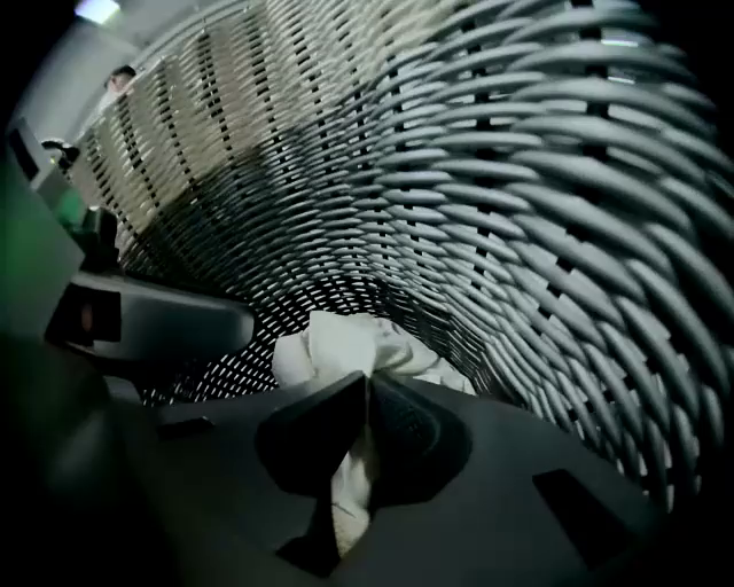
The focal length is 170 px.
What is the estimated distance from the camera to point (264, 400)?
6.7cm
